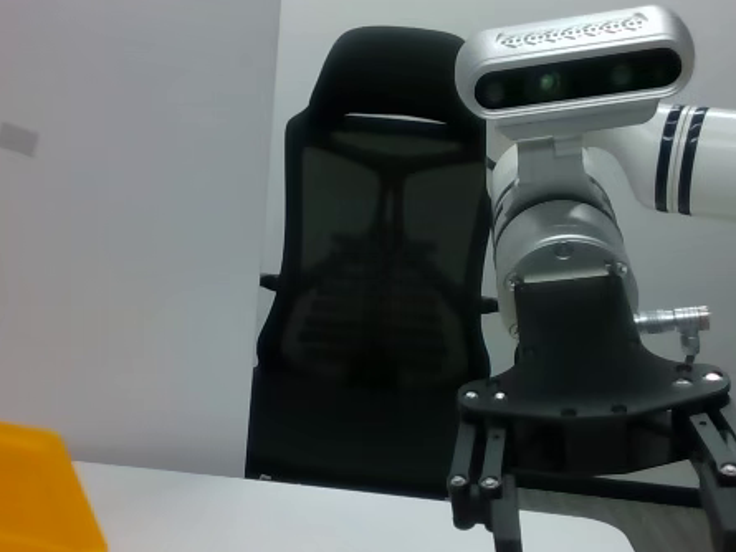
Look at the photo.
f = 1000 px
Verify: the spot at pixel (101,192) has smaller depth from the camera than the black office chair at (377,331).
Yes

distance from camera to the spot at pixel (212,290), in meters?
Looks like 0.823m.

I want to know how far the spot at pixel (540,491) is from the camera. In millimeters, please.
I'd estimate 3067mm.

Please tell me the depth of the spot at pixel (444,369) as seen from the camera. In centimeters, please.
Somewhere near 217.7cm.

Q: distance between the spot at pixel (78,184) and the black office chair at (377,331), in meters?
Straight line: 1.398m.

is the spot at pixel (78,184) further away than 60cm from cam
Yes

